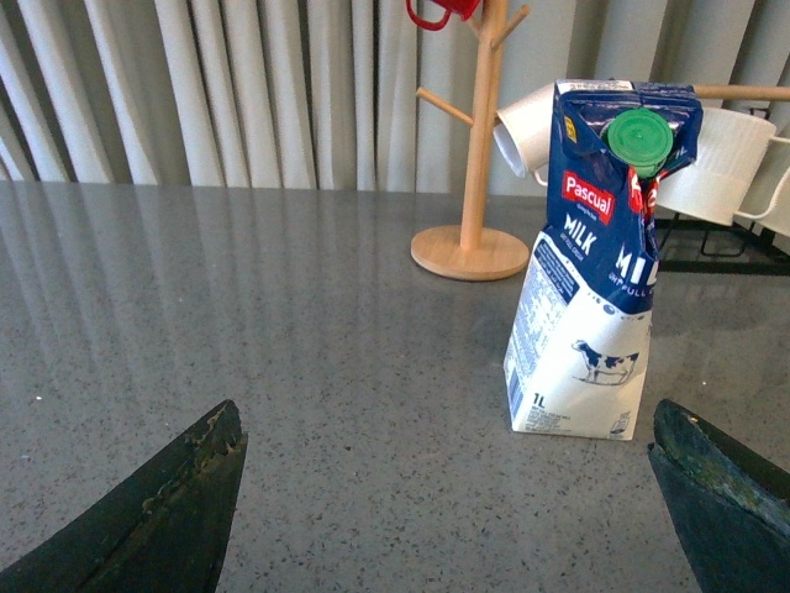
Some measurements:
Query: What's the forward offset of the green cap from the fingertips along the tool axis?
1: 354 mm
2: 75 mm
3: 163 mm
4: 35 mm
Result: 3
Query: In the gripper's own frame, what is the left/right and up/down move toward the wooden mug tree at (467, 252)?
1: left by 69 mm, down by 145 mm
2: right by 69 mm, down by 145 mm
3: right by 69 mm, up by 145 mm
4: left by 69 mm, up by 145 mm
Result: 2
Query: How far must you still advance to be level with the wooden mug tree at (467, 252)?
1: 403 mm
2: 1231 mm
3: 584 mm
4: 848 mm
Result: 1
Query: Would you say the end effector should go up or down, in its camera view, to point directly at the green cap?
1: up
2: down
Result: 1
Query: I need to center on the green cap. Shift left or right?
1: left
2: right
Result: 2
